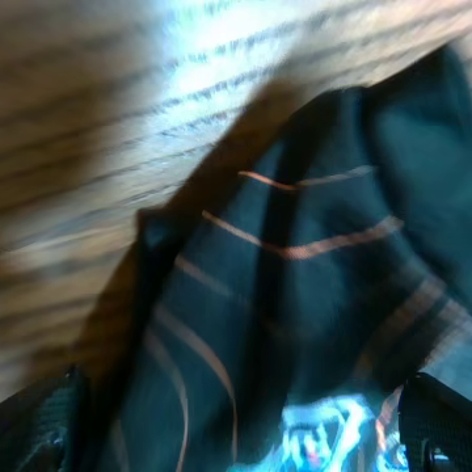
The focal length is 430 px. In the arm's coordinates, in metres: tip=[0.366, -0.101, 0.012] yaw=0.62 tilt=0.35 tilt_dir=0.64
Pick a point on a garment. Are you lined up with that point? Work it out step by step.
Garment: pixel (365, 274)
Going straight down, the gripper lands at: (233, 367)
Offset right in the picture ≈ 0.035 m
Offset up in the picture ≈ 0.018 m
Picture right, in the arm's axes = (cos(yaw), sin(yaw)) = (cos(0.62), sin(0.62)) = (0.814, 0.581)
Picture up, in the arm's axes = (-sin(yaw), cos(yaw)) = (-0.581, 0.814)
Move = offset right × picture right + offset up × picture up = 0.035 × (0.814, 0.581) + 0.018 × (-0.581, 0.814) = (0.018, 0.035) m
New position = tip + move = (0.366, -0.101) + (0.018, 0.035) = (0.384, -0.066) m
Length of the move = √(0.018² + 0.035²) = 0.039 m
Lined up (within 0.02 m)? 0.039 ≥ 0.02, so no
